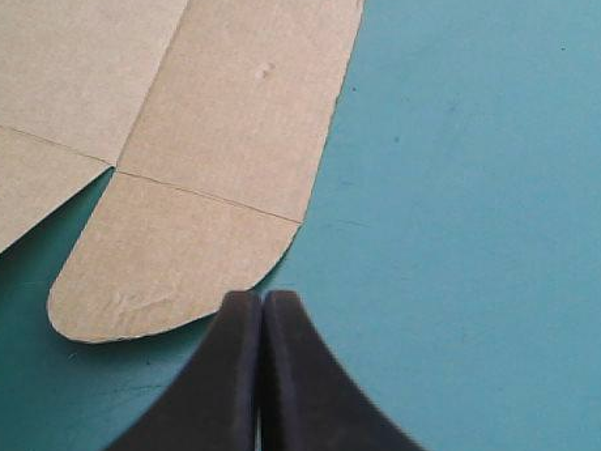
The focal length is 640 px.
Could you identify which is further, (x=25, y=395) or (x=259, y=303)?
(x=25, y=395)

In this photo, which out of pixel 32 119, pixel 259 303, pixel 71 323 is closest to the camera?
pixel 259 303

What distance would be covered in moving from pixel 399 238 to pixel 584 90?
143 mm

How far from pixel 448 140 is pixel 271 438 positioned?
10.59 inches

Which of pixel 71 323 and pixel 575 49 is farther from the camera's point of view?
pixel 575 49

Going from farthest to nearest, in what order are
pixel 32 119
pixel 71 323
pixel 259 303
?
pixel 32 119
pixel 71 323
pixel 259 303

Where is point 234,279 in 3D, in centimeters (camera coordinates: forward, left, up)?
(29.2, 3.0, -2.4)

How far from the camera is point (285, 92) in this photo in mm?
347

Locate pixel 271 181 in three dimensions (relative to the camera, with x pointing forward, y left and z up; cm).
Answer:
(32.5, 1.5, 2.2)

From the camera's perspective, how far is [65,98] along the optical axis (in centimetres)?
33.0

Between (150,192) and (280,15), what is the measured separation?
135 mm

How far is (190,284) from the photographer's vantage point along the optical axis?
0.939 ft

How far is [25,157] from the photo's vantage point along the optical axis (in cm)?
30.8

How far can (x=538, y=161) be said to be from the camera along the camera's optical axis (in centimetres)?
34.5

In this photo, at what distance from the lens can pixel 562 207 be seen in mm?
335

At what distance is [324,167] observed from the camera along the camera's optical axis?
331 millimetres

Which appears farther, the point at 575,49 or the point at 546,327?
the point at 575,49

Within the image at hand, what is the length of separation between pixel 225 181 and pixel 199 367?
0.776 ft

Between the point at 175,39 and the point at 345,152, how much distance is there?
117mm

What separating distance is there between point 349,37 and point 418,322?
16.5 centimetres

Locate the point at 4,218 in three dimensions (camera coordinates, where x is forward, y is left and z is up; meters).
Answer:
(0.285, 0.134, 0.003)

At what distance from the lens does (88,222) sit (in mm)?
300

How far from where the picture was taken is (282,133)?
1.103ft
